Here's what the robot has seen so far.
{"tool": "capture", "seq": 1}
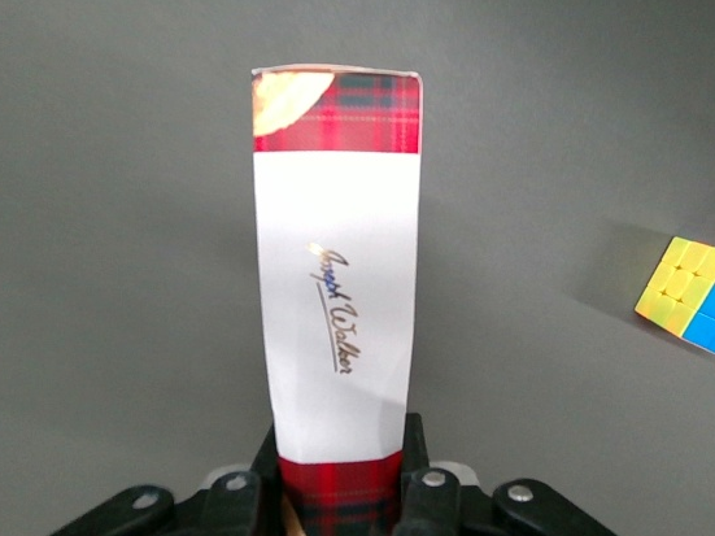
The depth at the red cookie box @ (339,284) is 11.1 cm.
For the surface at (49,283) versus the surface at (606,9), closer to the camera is the surface at (606,9).
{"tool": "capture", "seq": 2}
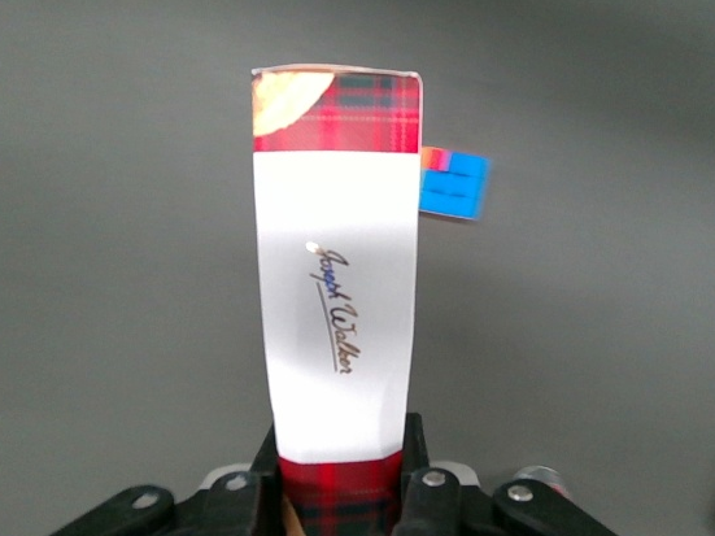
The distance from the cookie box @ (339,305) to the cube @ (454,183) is 35.4 cm.
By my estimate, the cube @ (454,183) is 44.3 cm from the camera.
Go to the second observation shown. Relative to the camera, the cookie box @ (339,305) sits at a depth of 11.1 cm.
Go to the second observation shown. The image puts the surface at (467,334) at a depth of 52.8 cm.
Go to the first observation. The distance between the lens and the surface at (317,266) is 11.0 cm.
